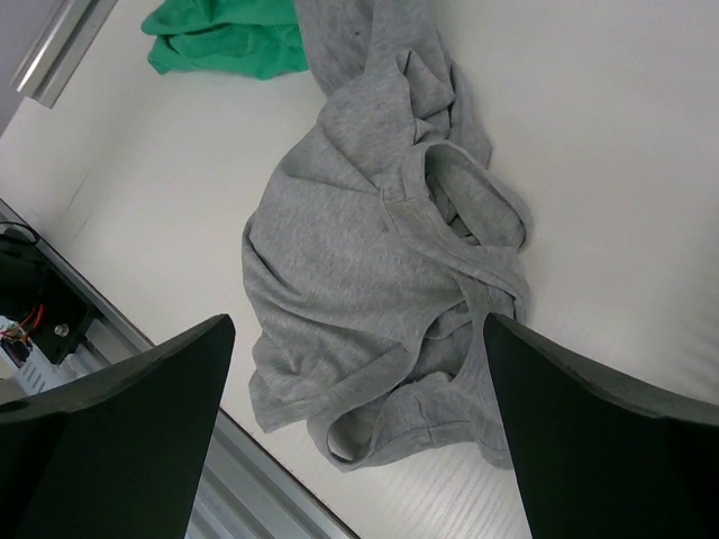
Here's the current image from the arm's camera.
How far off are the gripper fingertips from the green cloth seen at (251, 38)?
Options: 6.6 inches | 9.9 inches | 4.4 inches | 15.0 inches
15.0 inches
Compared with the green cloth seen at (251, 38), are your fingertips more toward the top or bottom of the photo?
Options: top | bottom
bottom
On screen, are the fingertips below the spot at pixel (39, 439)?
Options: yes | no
no
